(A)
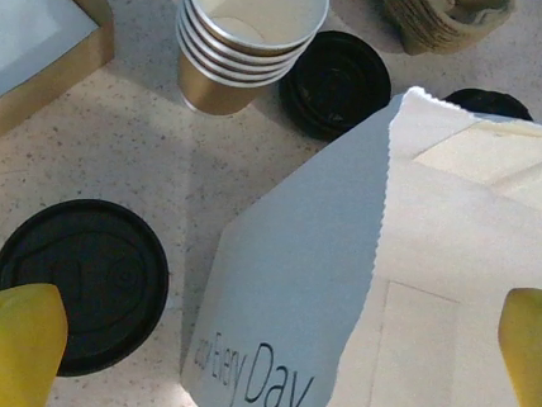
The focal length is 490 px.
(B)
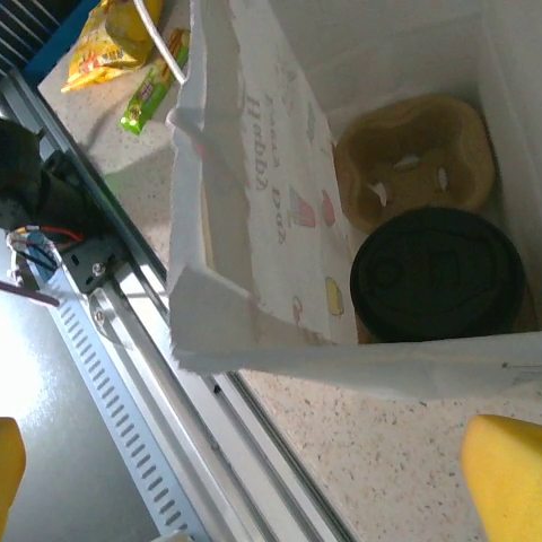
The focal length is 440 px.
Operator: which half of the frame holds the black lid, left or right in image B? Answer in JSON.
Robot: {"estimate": "right"}
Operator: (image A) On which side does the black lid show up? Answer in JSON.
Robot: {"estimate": "left"}
